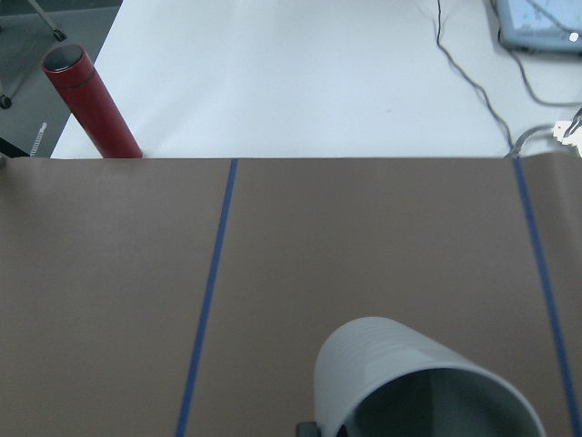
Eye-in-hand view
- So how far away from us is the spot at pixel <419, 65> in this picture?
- I'd estimate 0.914 m.
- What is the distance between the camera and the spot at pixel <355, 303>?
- Estimated at 0.512 m.
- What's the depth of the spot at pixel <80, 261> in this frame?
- Roughly 0.548 m.
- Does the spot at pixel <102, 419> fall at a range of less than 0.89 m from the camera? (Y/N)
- Y
